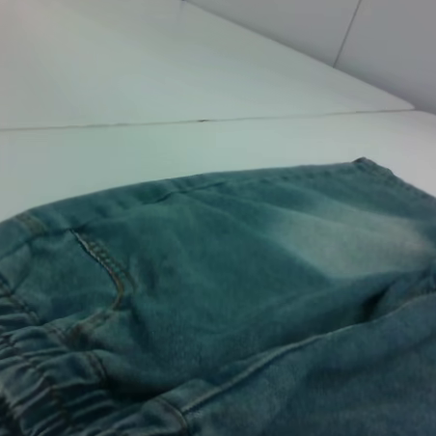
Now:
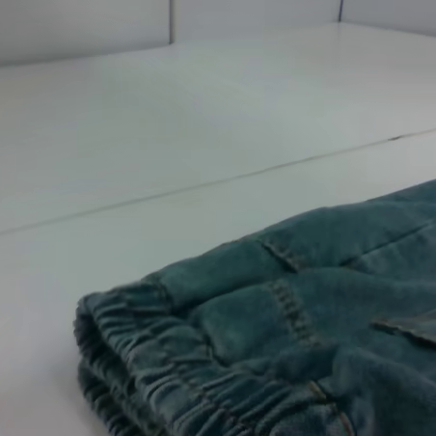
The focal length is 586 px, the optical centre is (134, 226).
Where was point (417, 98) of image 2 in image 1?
[232, 87]
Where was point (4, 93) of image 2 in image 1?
out of view
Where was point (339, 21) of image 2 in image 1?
[182, 0]
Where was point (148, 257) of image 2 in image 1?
out of view
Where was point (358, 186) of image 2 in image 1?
[162, 157]
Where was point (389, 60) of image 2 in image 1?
[218, 47]
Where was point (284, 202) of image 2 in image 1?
[93, 159]
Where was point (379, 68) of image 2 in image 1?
[208, 52]
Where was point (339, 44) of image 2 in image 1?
[179, 22]
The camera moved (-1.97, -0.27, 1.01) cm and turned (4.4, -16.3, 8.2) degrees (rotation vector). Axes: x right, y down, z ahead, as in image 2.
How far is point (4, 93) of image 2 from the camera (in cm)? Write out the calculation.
Same point in image 1: out of view, so can't triangulate
Estimated depth ≈ 80.6 cm
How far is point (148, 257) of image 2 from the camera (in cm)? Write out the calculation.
Same point in image 1: out of view, so can't triangulate
Estimated depth ≈ 39.6 cm
